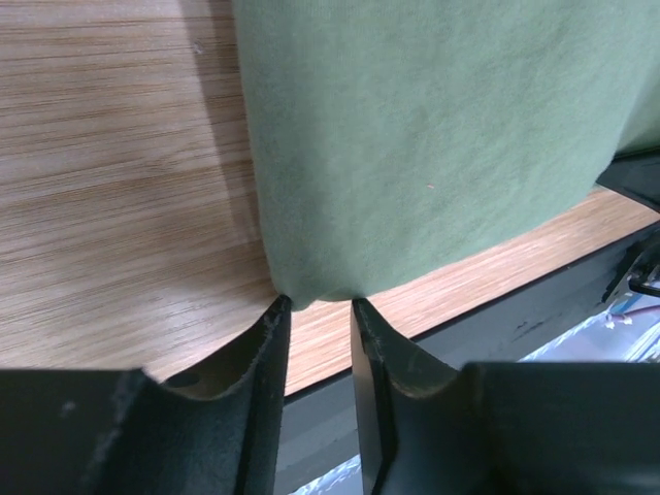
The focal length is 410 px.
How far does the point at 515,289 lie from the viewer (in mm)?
269

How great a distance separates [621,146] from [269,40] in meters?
0.19

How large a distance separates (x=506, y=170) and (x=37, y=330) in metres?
0.18

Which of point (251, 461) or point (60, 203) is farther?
point (60, 203)

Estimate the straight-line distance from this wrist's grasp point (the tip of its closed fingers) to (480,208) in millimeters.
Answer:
86

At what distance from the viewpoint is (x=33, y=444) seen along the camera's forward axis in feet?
0.10

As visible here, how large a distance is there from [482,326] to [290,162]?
20.0 centimetres

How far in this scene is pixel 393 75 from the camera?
0.12 metres

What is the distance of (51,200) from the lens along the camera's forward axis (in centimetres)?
8.8

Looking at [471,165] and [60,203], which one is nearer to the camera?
[60,203]

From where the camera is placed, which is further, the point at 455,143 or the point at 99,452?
the point at 455,143

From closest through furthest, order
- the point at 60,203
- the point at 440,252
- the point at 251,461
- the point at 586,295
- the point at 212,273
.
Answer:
the point at 251,461 < the point at 60,203 < the point at 212,273 < the point at 440,252 < the point at 586,295

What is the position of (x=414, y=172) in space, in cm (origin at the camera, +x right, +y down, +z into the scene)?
(3.0, -2.8, 14.9)

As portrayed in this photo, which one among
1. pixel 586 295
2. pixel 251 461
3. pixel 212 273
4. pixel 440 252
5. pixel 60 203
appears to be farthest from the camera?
pixel 586 295

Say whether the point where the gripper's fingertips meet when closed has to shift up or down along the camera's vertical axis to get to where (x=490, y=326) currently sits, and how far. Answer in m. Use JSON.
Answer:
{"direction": "down", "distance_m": 0.034}

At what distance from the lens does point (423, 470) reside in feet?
0.18

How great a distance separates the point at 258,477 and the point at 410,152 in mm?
110

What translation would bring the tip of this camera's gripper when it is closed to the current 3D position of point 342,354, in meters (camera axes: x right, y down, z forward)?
(0.009, 0.033, 0.048)

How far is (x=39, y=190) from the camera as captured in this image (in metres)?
0.09

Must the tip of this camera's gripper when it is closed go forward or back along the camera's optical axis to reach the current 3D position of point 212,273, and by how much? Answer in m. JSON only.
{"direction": "back", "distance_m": 0.024}

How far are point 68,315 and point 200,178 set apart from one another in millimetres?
51

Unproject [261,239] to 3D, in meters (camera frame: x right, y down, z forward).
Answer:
(-0.022, -0.003, 0.127)

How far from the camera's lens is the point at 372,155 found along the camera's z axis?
0.13 metres

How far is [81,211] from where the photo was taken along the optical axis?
93mm

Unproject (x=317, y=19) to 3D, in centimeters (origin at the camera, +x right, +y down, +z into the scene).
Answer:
(-0.4, -5.8, 10.1)

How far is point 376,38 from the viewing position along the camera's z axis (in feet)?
0.37

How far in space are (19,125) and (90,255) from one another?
0.112ft
